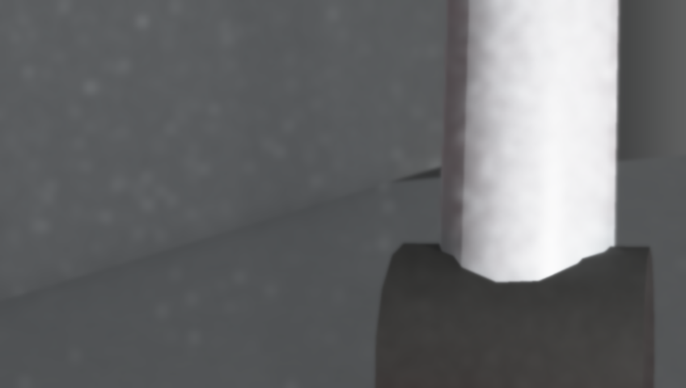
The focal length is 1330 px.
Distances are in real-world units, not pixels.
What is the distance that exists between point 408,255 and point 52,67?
11.158 feet

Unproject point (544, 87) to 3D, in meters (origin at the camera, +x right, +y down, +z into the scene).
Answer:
(0.067, -0.036, 0.445)

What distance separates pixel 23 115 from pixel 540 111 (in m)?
3.362

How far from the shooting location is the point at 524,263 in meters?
0.439

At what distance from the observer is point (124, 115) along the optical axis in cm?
396.4

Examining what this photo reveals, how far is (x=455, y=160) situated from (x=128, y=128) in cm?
358.9

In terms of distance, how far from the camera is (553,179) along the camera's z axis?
0.442 m

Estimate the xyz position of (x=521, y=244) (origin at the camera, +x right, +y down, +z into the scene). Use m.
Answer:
(0.059, 0.017, 0.440)

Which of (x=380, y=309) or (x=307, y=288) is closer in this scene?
(x=380, y=309)

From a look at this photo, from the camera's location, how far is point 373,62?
193.69 inches

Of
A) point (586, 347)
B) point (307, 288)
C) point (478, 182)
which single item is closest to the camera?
point (586, 347)

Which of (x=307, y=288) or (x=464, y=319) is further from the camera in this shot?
(x=307, y=288)

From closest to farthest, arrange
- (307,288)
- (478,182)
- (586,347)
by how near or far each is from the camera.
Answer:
(586,347), (478,182), (307,288)

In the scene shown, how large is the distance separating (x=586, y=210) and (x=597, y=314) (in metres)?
0.039

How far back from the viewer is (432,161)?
5.283 metres

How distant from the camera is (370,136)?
4.941 metres

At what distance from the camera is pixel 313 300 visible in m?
3.503

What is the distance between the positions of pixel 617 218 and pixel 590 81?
3895 millimetres

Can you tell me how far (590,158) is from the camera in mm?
449

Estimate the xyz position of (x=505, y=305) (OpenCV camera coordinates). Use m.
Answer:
(0.053, 0.036, 0.433)

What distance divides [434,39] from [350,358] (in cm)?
243.8

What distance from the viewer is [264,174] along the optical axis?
14.713 ft
